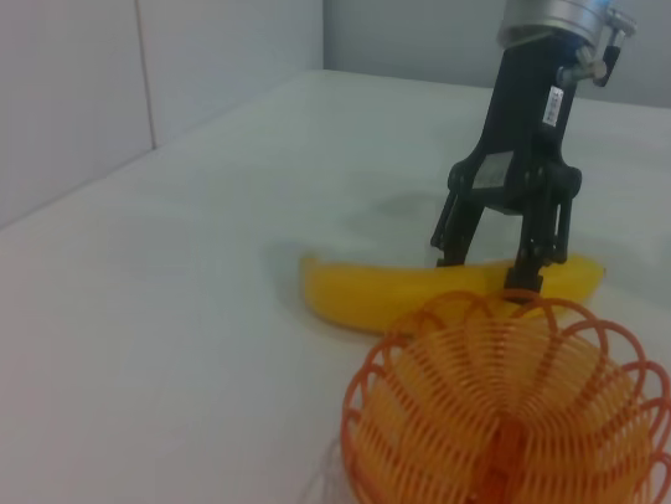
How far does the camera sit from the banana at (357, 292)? 431 mm
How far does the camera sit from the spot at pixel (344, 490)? 329 mm
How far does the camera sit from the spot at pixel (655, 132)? 746 mm
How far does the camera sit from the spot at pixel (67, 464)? 343 mm
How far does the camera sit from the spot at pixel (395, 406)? 340 mm
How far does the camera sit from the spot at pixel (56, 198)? 594 mm
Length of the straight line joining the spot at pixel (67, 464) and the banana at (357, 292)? 175 mm
